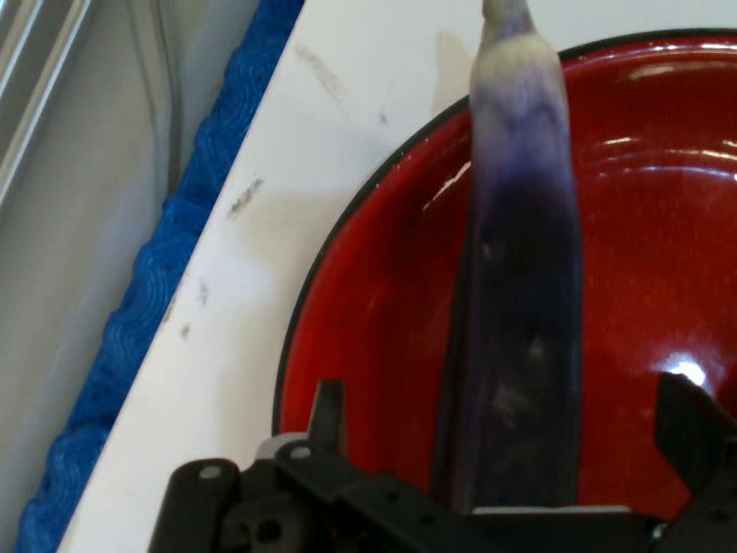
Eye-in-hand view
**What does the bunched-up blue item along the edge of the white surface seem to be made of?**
It seems to be made of fabric.

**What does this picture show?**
A black gripper is above a shiny red dish with a dark rim, which holds a long dark purple object resembling an eggplant and sits on a scuffed white surface.

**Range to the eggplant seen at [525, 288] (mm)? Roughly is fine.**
~191 mm

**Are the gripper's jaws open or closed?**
Open

